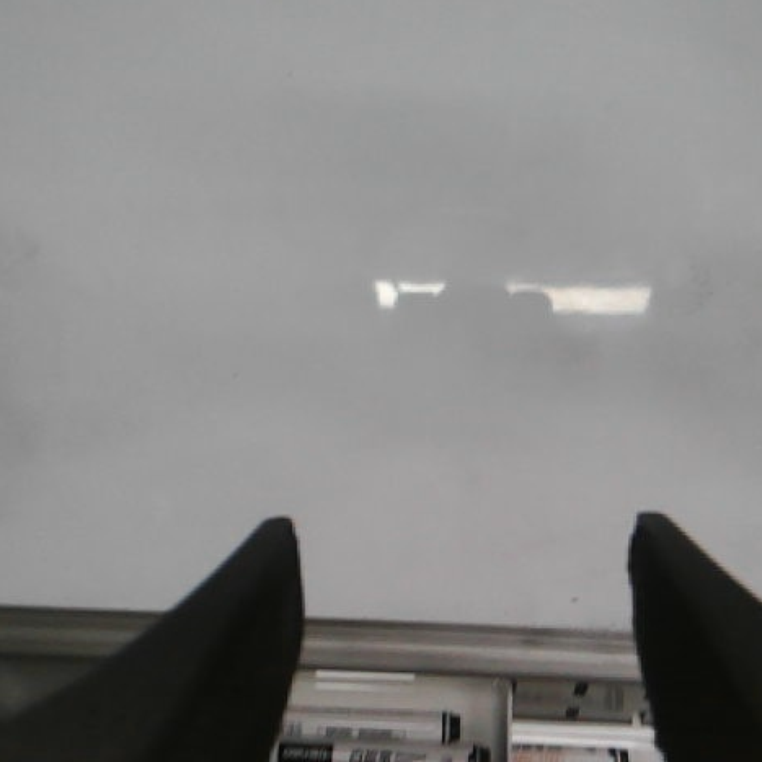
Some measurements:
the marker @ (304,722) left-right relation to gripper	left
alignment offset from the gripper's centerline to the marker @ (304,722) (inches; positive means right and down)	[-2.4, 6.3]
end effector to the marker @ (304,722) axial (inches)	5.2
